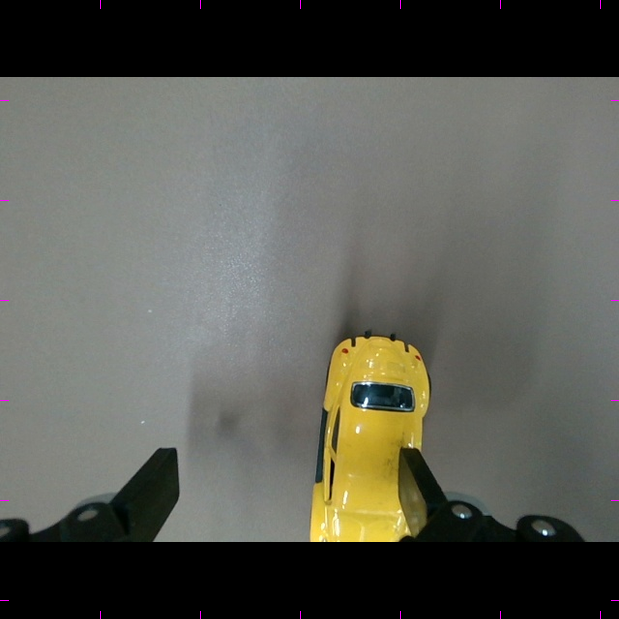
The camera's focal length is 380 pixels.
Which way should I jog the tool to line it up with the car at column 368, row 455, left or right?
Right, judging by the image.
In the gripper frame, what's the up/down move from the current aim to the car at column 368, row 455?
0.6 cm up relative to the gripper axis.
